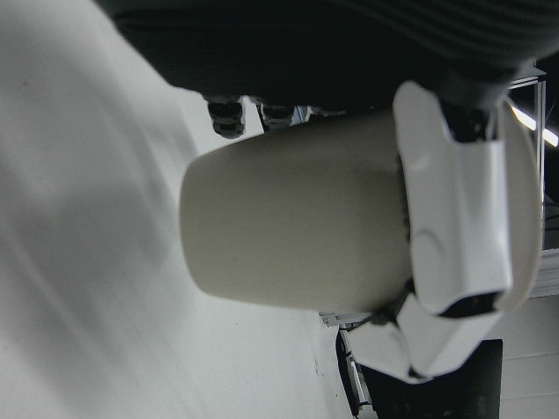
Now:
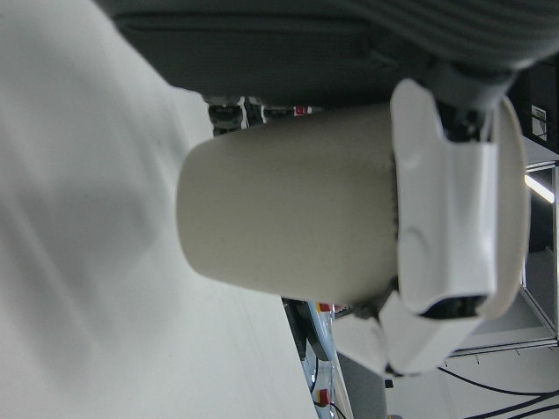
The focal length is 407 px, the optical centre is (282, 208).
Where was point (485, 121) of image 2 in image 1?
on the gripper
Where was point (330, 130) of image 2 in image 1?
moved
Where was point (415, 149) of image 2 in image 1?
moved
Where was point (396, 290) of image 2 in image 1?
on the gripper
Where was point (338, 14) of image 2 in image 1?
on the gripper
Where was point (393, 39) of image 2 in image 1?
on the gripper
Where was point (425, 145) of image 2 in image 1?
moved
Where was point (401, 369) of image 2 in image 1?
on the gripper
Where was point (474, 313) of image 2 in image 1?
on the gripper
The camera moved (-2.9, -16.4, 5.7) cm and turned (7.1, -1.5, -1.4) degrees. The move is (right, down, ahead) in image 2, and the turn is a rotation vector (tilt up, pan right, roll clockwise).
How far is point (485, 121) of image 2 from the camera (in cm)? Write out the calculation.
In image 1: it moves with the camera, so can't triangulate
Depth by eye ≈ 7.4 cm
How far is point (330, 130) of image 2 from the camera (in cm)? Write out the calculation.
In image 1: it moved, so can't triangulate
Depth by eye ≈ 11.1 cm
